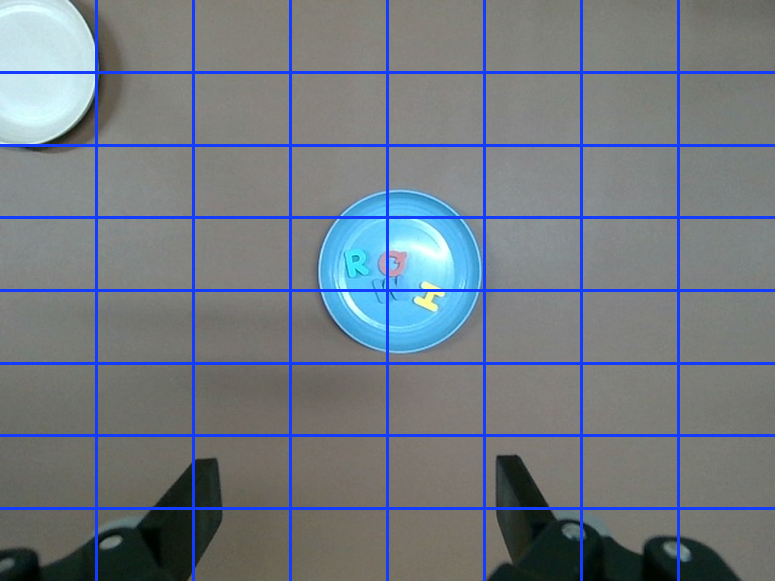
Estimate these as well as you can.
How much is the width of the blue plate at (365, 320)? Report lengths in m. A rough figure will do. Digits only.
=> 0.20
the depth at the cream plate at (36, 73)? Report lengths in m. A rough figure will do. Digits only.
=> 0.58
